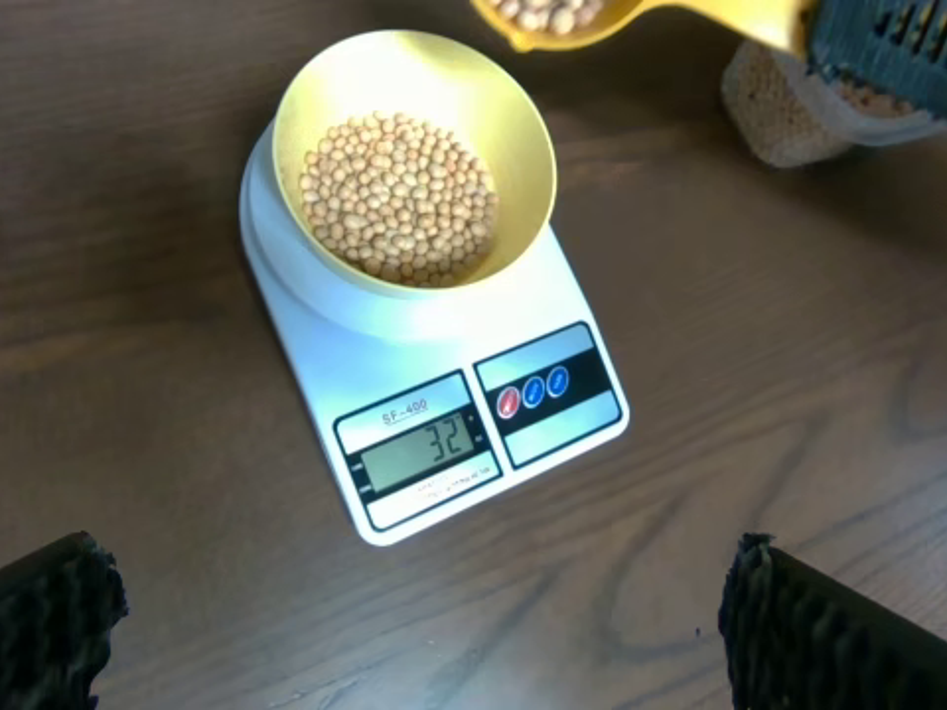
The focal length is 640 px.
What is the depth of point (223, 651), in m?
0.275
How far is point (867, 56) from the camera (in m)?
0.170
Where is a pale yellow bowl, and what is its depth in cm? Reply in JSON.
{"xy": [393, 70], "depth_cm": 28.3}
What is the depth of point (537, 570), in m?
0.315
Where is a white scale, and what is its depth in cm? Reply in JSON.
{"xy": [458, 383], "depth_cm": 30.6}
